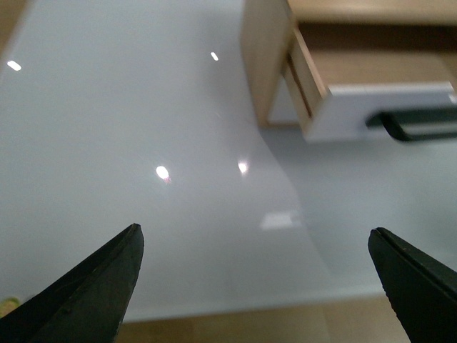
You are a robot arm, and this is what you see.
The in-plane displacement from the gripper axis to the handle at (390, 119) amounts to 16 centimeters to the right and 3 centimeters down.
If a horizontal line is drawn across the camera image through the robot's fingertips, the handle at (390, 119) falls above it.
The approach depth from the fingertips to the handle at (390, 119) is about 21 centimeters.
